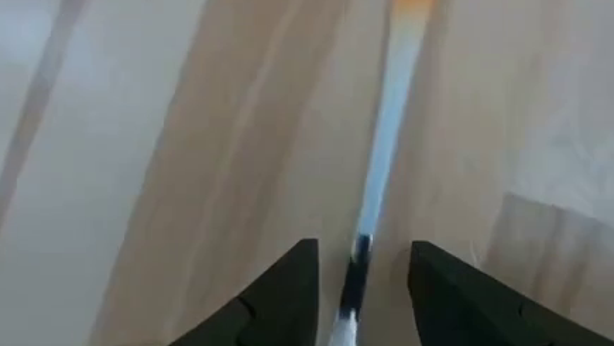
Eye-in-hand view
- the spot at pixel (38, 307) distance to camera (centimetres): 12.1
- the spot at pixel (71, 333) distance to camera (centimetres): 11.8
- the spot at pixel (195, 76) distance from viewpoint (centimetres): 11.7
